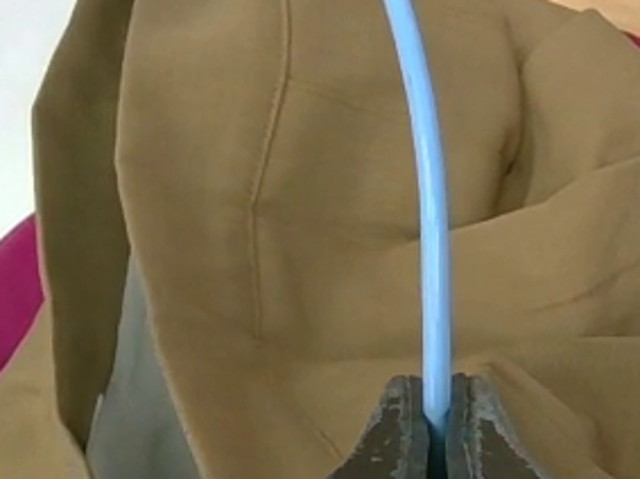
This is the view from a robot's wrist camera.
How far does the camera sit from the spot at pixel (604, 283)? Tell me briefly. Approximately 0.289 meters.
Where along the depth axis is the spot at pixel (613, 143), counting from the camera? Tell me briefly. Looks like 0.305 meters.
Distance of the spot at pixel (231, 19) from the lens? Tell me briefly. 0.284 meters, roughly.
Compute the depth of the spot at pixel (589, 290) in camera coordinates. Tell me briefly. Depth: 0.288 meters.
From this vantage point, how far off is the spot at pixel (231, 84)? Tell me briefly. Depth: 0.277 meters.
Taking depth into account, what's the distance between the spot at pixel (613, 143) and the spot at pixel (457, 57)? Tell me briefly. Just about 0.057 meters.
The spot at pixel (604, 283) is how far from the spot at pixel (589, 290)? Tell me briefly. They're about 0.006 meters apart.
